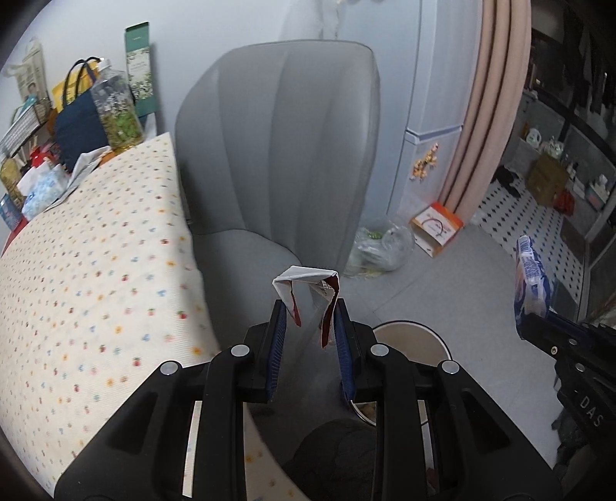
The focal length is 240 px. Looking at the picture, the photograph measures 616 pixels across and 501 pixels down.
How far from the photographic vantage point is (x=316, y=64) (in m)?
0.313

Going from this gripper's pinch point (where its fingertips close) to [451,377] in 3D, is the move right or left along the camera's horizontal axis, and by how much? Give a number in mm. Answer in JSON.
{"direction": "right", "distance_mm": 47}

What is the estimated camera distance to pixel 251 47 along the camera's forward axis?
0.375 m

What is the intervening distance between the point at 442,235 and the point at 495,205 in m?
0.859

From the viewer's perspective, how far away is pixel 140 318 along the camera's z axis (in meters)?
0.151

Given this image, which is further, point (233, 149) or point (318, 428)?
point (233, 149)

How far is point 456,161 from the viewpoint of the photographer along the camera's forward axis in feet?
3.224

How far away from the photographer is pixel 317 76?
1.040 ft

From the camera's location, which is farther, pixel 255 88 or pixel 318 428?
pixel 255 88

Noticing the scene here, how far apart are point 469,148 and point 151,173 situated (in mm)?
1229

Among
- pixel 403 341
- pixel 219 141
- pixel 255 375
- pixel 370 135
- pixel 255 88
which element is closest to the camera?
pixel 255 375

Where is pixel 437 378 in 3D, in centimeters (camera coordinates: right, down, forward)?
(4.4, 4.5, 6.3)

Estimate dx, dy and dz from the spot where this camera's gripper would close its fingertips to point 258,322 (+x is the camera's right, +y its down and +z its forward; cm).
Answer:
(-9.9, 11.8, 32.6)

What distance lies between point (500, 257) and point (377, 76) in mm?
1325

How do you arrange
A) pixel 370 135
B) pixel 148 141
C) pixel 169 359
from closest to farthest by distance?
pixel 169 359 → pixel 370 135 → pixel 148 141

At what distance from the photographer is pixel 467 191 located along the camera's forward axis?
3.314ft

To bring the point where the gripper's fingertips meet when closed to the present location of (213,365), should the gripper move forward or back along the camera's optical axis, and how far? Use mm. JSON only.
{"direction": "back", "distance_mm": 62}

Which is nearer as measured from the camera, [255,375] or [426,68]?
[255,375]

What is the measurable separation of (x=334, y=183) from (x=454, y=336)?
34.87 inches

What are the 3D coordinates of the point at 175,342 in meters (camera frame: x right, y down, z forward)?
(-0.096, 0.070, 0.143)

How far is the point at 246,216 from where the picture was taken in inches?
23.28

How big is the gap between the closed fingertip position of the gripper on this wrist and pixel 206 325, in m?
0.101

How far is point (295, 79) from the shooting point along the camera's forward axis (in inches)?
13.78

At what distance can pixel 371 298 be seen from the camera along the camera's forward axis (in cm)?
95.4

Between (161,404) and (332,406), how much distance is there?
0.834 metres

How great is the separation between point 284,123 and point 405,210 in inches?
30.64

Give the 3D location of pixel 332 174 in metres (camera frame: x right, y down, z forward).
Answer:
(0.036, -0.105, 0.335)
